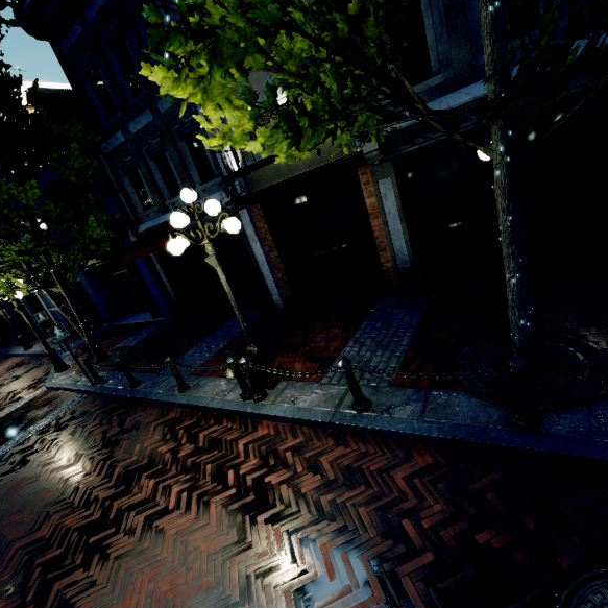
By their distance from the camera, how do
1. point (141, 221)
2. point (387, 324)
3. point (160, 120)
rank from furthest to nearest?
point (141, 221) > point (160, 120) > point (387, 324)

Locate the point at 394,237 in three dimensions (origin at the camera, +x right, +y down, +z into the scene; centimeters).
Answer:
(212, -154, 786)

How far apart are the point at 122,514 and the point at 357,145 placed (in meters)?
7.86

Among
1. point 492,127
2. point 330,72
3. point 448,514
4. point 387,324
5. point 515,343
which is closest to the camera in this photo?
point 330,72

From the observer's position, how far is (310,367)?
6450 millimetres

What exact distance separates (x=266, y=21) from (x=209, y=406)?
577 centimetres

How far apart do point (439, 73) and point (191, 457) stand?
7990mm

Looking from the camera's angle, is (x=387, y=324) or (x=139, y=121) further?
(x=139, y=121)

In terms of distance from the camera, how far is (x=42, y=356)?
16.0 m

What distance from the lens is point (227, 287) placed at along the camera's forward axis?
222 inches

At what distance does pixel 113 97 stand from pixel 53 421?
32.4 ft

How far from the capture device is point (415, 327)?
6474mm

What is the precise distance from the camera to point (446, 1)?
18.5ft

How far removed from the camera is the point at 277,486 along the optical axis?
4.22 meters

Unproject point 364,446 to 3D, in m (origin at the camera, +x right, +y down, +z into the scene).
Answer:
(0.80, 1.89, 4.36)

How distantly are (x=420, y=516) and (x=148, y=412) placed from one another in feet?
19.7

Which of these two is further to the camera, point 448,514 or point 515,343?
point 515,343

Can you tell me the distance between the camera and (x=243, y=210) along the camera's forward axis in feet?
30.8

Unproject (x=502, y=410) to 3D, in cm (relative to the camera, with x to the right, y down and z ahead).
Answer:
(239, 129, 400)

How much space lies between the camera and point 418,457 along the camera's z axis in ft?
12.9

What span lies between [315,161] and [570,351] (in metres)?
6.53

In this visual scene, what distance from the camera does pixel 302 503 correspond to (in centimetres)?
387

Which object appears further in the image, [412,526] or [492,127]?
[492,127]
